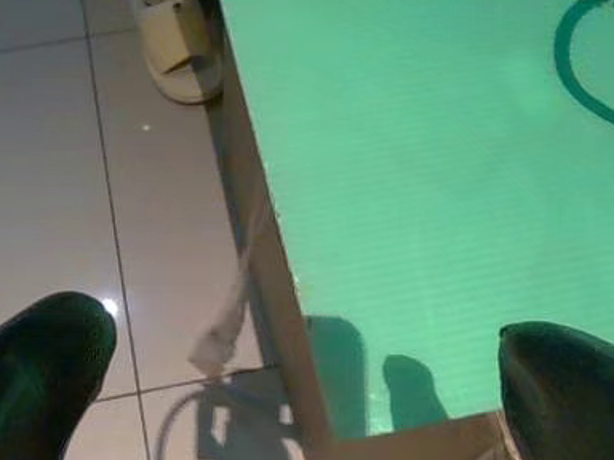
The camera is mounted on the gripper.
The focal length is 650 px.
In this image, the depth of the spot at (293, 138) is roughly 22.3 cm.
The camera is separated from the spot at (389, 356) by 18.8 cm.
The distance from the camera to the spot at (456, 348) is 19.2 cm.
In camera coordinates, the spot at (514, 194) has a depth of 22.2 cm.
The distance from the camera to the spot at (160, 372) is 73.9 cm.
